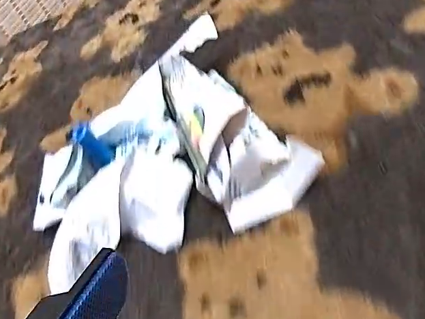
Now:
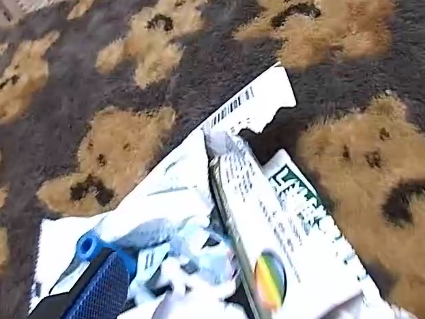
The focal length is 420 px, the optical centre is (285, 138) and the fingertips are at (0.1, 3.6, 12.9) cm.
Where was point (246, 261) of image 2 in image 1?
[183, 123]
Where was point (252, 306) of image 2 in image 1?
[189, 154]
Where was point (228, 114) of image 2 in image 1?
[174, 48]
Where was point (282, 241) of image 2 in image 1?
[204, 96]
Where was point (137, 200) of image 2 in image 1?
[111, 113]
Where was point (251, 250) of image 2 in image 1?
[186, 114]
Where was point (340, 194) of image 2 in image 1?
[254, 93]
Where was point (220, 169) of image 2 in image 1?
[169, 83]
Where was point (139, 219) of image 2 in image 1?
[113, 123]
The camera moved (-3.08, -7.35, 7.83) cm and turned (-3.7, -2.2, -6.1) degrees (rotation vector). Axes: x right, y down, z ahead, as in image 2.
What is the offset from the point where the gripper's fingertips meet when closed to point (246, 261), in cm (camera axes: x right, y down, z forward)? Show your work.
In image 1: (183, 123)
Lens distortion: small
Without the rotation = (183, 123) rotated by (3.7, 2.2, 6.1) degrees = (203, 86)
Parallax in y = 86 - 261 = -175 px
Pixels from centre = 86 - 138 = -52 px
Depth = (focal length × move down - pixels from centre × move ahead) / parallax = (420 × (-7.35) - (-52) × 7.83) / (-175) = (-3087 - (-407.16)) / (-175) = -2679.84 / (-175) = 15.3 cm
Right of the camera = (x - centre x) × depth / focal length = (246 - 285) × 15.3 / 420 = -1.4 cm
Down from the camera = (y - centre y) × depth / focal length = (261 - 138) × 15.3 / 420 = 4.5 cm
From the fingertips = (right, down, depth) - fingertips = (-1.4, 4.5, 15.3) - (0.1, 3.6, 12.9) = (-1.5, 0.9, 2.4) cm
Would closing now pinch that exact spot? no
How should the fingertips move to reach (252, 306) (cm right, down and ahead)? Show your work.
In image 1: (189, 154)
Lens distortion: large, but it has little effect on this depth
Without the rotation = (189, 154) rotated by (3.7, 2.2, 6.1) degrees = (206, 118)
Parallax in y = 118 - 306 = -188 px
Pixels from centre = 118 - 138 = -20 px
Depth = (focal length × move down - pixels from centre × move ahead) / parallax = (420 × (-7.35) - (-20) × 7.83) / (-188) = (-3087 - (-156.6)) / (-188) = -2930.4 / (-188) = 15.6 cm
Right of the camera ≈ -1.3 cm
Down from the camera ≈ 6.6 cm
From the fingertips = (right, down, depth) - fingertips = (-1.3, 6.6, 15.6) - (0.1, 3.6, 12.9) = (-1.4, 3.0, 2.7) cm
Would closing now pinch that exact spot? no
